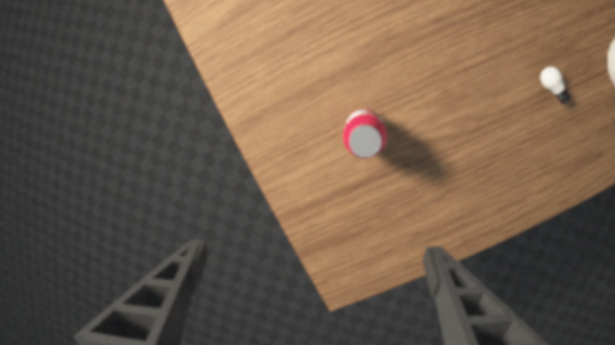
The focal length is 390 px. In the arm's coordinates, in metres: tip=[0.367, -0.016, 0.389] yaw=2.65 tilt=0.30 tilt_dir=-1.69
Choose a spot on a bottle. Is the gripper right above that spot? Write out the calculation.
Bottle: pixel (364, 134)
Going straight down, the gripper lands at: (348, 137)
Gap right in the picture ≈ 0.020 m
Gap up in the picture ≈ 0.021 m
Picture right, in the arm's axes = (cos(yaw), sin(yaw)) = (cos(2.65), sin(2.65)) = (-0.882, 0.472)
Picture up, in the arm's axes = (-sin(yaw), cos(yaw)) = (-0.472, -0.882)
Move = gap right · picture right + gap up · picture up = 0.020 · (-0.882, 0.472) + 0.021 · (-0.472, -0.882) = (-0.028, -0.009) m
Target = tip + move = (0.367, -0.016) + (-0.028, -0.009) = (0.339, -0.025) m
Length of the move = √((-0.028)² + (-0.009)²) = 0.029 m
Lined up (within 0.02 m)? 0.029 ≥ 0.02, so no
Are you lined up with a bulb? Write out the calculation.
Bulb: pixel (554, 84)
Going straight down, the gripper lands at: (348, 137)
Gap right in the picture ≈ 0.247 m
Gap up in the picture ≈ 0.088 m
Picture right, in the arm's axes = (cos(yaw), sin(yaw)) = (cos(2.65), sin(2.65)) = (-0.882, 0.472)
Picture up, in the arm's axes = (-sin(yaw), cos(yaw)) = (-0.472, -0.882)
Move = gap right · picture right + gap up · picture up = 0.247 · (-0.882, 0.472) + 0.088 · (-0.472, -0.882) = (-0.259, 0.039) m
Target = tip + move = (0.367, -0.016) + (-0.259, 0.039) = (0.108, 0.023) m
Length of the move = √((-0.259)² + 0.039²) = 0.262 m
Lined up (within 0.02 m)? 0.262 ≥ 0.02, so no
